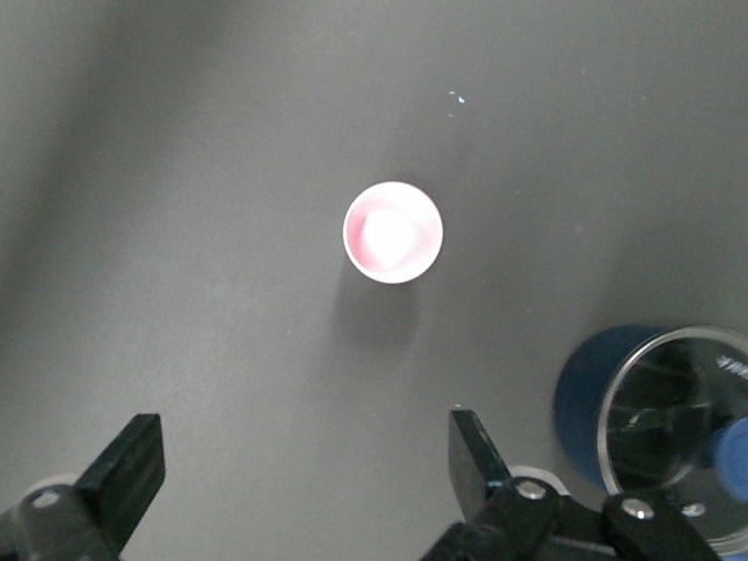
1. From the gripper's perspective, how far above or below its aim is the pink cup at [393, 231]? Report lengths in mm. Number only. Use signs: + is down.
-61
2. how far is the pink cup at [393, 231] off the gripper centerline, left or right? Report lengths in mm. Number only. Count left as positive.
-55
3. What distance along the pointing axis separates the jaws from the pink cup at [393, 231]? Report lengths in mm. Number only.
253
